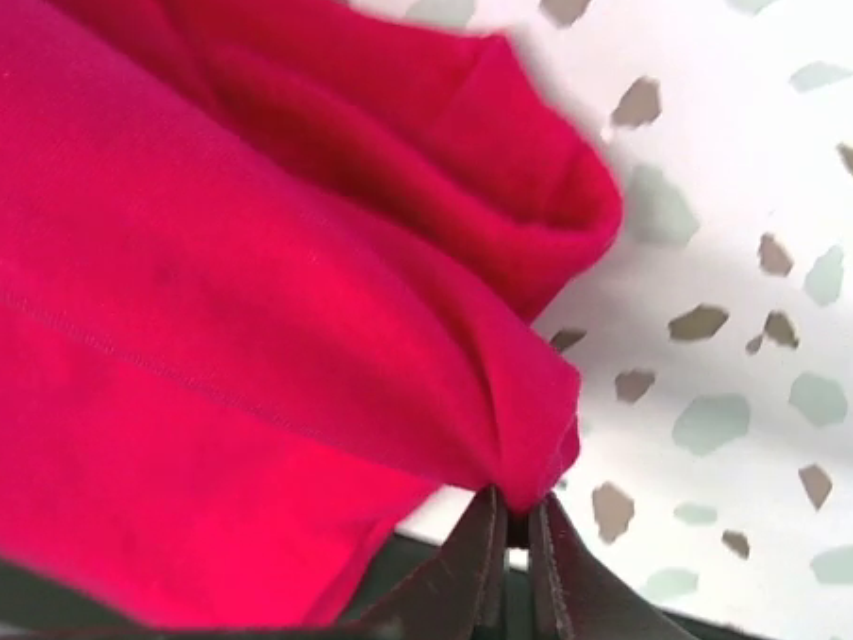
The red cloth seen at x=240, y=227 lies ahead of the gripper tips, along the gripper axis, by 0.018 meters.
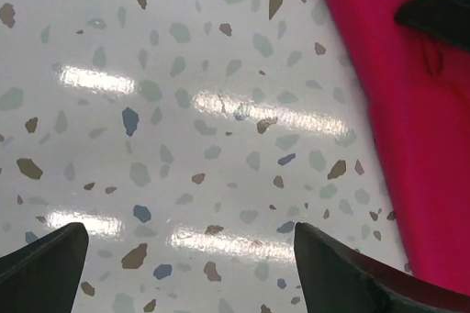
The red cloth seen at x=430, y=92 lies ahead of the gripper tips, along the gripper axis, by 0.163 meters.
